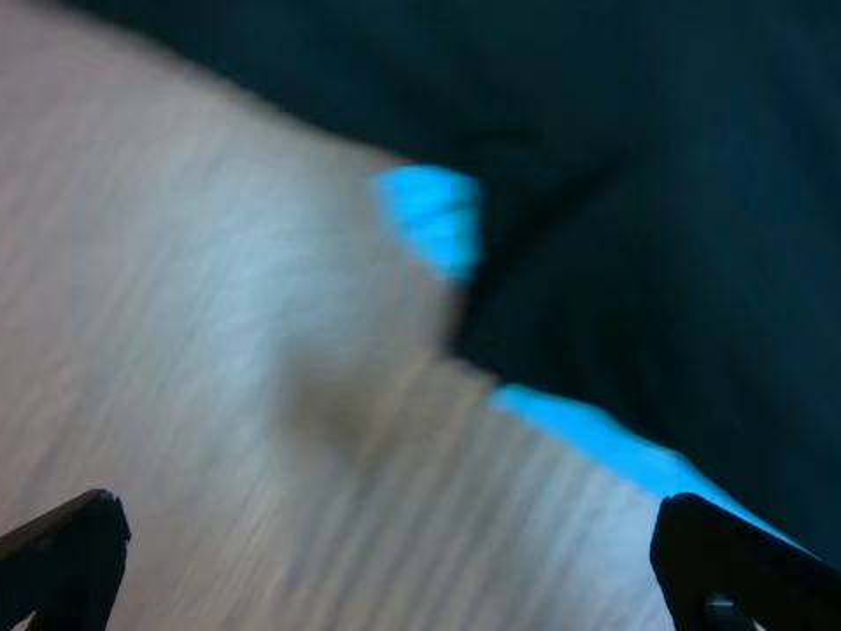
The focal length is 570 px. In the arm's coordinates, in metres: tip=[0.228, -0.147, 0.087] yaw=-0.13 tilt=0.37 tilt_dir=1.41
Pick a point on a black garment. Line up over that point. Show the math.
Black garment: pixel (703, 141)
Spot straight below the gripper: (386, 400)
Offset right in the picture ≈ 0.102 m
Offset up in the picture ≈ 0.086 m
Picture right, in the arm's axes = (cos(yaw), sin(yaw)) = (cos(-0.13), sin(-0.13)) = (0.992, -0.130)
Picture up, in the arm's axes = (-sin(yaw), cos(yaw)) = (0.130, 0.992)
Move = offset right * picture right + offset up * picture up = 0.102 * (0.992, -0.130) + 0.086 * (0.130, 0.992) = (0.112, 0.072) m
Target = tip + move = (0.228, -0.147) + (0.112, 0.072) = (0.340, -0.075) m
Distance to move = sqrt(0.112^2 + 0.072^2) = 0.133 m
Lined up already (within 0.02 m)? 0.133 >= 0.02, so no
